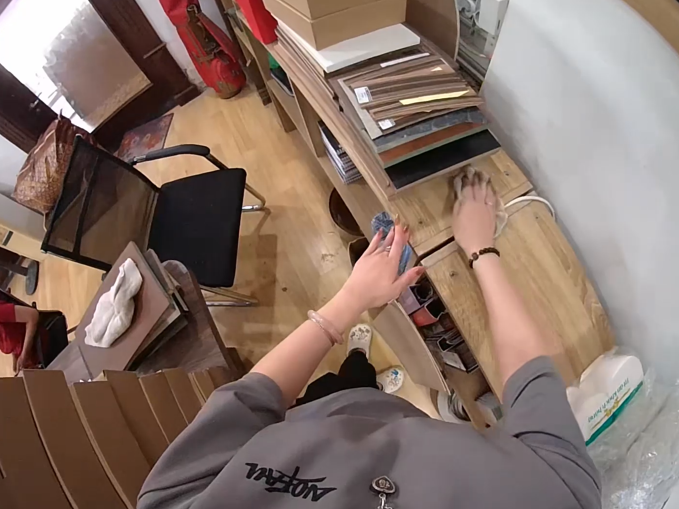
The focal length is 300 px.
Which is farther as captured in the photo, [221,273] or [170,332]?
[221,273]

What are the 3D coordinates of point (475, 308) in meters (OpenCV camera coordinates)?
(0.231, 0.090, 0.465)

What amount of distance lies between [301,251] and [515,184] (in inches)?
45.92

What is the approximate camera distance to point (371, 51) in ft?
1.51

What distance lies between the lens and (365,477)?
19.2 centimetres

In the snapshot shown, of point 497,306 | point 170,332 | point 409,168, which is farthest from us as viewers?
point 170,332

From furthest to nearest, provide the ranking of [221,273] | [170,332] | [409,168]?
1. [221,273]
2. [170,332]
3. [409,168]

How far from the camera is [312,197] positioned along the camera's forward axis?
1.59m

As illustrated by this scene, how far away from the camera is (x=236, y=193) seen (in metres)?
1.06

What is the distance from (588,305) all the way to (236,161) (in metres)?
1.91

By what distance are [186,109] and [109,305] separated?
2.06 meters

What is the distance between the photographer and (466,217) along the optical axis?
0.48 metres

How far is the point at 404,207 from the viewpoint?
534 millimetres

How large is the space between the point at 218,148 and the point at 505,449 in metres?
2.10

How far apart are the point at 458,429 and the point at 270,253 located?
1.39 metres

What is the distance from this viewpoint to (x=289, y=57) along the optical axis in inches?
25.77

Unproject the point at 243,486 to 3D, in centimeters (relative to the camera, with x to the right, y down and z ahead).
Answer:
(-7.2, 16.8, 16.0)

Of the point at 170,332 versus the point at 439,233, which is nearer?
the point at 439,233

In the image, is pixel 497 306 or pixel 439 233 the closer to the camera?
pixel 497 306

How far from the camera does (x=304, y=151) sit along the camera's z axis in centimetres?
164.1

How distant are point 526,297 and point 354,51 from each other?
550 mm

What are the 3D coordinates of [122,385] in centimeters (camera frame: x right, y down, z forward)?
(-31.1, 18.3, 31.1)

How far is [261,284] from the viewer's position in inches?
59.96
